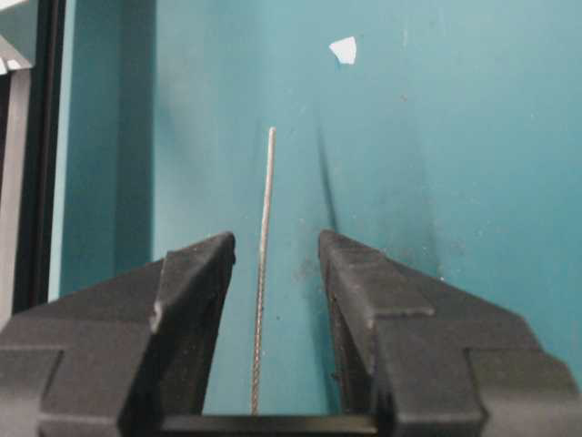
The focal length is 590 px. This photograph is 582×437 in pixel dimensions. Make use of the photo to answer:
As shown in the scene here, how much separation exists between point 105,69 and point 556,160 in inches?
6.63

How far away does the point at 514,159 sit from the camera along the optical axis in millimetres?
202

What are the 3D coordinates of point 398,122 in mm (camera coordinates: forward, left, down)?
(210, -39, -37)

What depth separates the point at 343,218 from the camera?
204 millimetres

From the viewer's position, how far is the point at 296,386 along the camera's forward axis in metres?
0.19

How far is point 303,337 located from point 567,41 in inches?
5.54

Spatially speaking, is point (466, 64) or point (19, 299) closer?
point (19, 299)

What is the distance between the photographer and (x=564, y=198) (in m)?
0.20

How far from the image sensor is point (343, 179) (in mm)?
207

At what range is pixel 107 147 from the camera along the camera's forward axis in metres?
0.22

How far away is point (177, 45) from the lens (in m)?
0.23

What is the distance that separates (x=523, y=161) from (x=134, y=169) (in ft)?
0.45

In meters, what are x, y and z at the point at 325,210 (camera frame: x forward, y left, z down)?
(0.205, -0.013, -0.006)

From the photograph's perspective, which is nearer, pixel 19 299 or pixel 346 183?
pixel 19 299

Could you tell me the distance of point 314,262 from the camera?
20.1cm

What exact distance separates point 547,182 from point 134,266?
14.5 cm

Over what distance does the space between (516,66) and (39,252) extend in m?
0.17

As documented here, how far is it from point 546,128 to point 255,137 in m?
0.10

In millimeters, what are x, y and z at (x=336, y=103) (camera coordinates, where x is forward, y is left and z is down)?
(215, -17, -45)

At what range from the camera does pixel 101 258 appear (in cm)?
21.0
